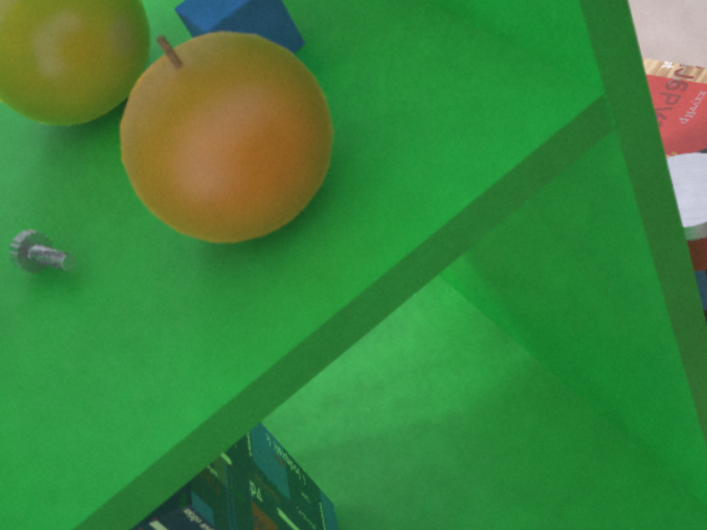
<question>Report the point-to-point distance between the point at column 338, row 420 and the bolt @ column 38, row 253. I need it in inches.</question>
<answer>Roughly 12.4 inches.</answer>
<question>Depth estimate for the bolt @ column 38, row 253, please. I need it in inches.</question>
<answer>Roughly 12.5 inches.</answer>
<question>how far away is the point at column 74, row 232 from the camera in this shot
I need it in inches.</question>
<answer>Roughly 13.2 inches.</answer>
